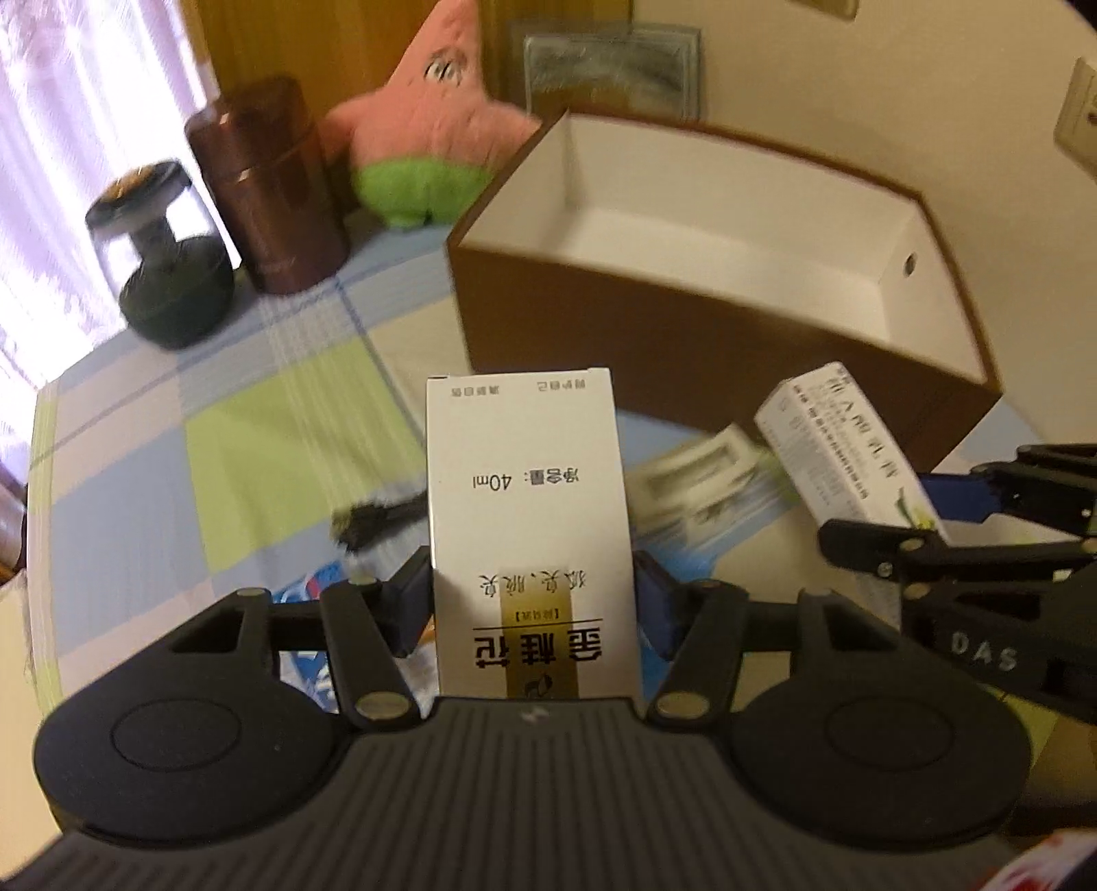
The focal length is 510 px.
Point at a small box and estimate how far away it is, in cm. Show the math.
Pixel: (531, 549)
Endpoints: (431, 545), (629, 534)
Size in the image = √((629 - 431)² + (545 - 534)²) = 198 px
Physical size ≈ 5.4 cm
Distance = focal length · physical size / size in the image = 510 · 5.4 / 198 = 13.9 cm
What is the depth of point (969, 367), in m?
0.236
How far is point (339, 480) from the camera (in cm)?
32.4
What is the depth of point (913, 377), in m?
0.219
